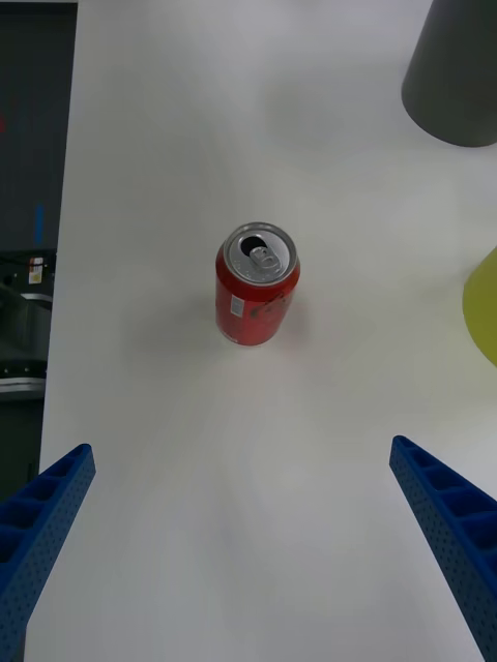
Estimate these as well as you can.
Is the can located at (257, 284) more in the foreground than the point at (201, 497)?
yes

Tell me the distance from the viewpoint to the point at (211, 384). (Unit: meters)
0.386 m

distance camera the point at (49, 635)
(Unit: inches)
11.9 in

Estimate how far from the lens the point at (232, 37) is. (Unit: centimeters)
57.0 cm

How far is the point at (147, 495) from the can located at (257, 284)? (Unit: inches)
7.9 in

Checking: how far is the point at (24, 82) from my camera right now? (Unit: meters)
1.609 m

